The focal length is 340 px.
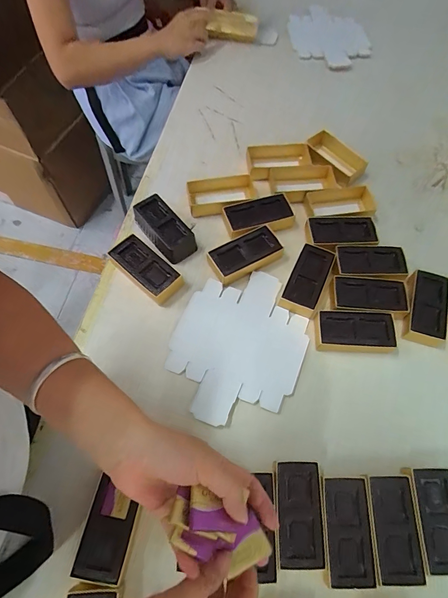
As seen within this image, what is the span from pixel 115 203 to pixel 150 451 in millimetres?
1410

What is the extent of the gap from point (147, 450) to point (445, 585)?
41.1 centimetres

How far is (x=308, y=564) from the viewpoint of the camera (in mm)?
358

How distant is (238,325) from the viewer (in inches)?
20.37

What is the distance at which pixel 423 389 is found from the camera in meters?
0.469

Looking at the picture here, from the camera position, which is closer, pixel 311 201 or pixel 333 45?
pixel 311 201

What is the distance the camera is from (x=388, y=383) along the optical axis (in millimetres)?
476

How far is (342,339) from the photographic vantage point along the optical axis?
48.4 cm

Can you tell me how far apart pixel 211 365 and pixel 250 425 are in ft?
0.330

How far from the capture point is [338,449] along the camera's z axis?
44.4cm

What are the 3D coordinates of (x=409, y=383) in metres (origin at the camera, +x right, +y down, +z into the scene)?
(0.273, 0.125, 0.474)

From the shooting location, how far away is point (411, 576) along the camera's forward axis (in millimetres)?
350

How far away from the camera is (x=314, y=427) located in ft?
1.513

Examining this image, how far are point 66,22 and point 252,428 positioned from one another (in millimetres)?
875

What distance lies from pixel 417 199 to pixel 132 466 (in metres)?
0.638

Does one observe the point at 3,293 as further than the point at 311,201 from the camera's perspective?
No

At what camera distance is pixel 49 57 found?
779 mm

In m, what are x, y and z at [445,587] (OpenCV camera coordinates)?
(0.262, 0.341, 0.363)

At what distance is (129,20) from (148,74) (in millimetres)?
113

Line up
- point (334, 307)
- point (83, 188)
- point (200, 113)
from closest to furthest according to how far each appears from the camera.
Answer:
1. point (334, 307)
2. point (200, 113)
3. point (83, 188)

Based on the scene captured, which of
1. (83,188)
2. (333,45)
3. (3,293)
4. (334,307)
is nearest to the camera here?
(3,293)

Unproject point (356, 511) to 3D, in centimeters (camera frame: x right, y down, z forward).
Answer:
(16.0, 25.7, 38.3)

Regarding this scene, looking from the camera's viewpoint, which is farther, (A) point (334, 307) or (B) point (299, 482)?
(A) point (334, 307)
